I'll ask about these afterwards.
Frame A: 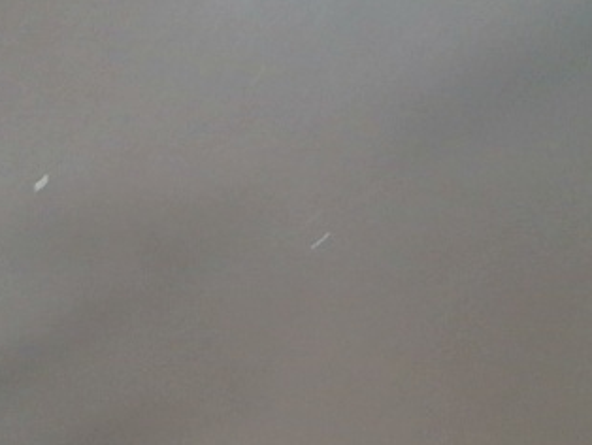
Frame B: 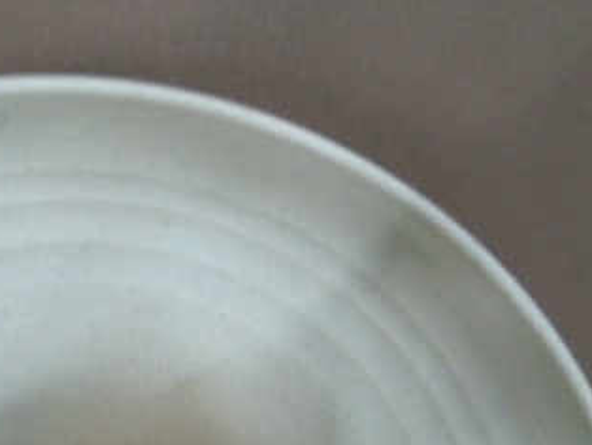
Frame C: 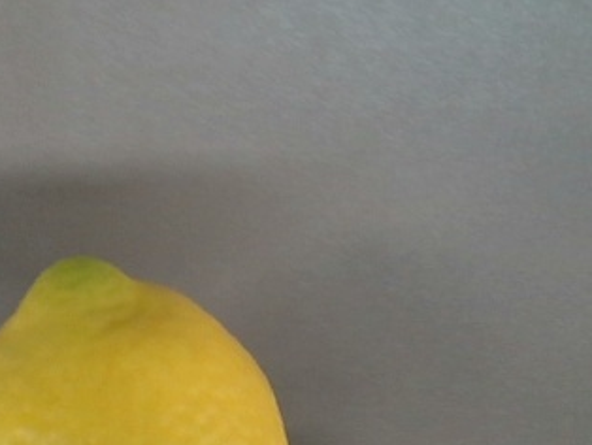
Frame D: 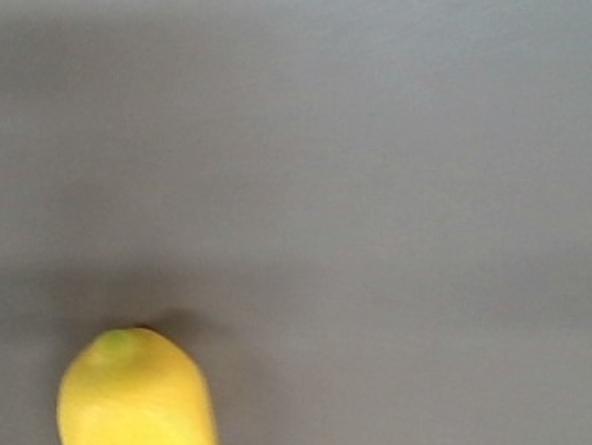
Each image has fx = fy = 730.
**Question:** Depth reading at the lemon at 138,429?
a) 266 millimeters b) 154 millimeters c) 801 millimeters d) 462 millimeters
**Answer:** a

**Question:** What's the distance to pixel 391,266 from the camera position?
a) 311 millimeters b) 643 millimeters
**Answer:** a

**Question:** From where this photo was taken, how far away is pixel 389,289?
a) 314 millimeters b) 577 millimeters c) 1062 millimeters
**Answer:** a

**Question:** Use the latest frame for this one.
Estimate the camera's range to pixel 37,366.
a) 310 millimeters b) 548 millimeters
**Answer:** a

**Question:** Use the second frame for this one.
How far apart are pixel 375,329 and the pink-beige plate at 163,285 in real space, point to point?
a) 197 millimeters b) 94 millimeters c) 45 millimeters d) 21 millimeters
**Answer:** c

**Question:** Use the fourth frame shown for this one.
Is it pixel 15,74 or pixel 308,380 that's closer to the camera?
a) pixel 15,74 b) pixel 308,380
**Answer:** a

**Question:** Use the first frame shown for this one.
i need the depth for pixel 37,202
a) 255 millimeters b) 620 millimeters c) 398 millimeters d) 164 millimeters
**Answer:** c

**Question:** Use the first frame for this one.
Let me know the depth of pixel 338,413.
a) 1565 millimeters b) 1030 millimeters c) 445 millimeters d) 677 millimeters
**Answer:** c

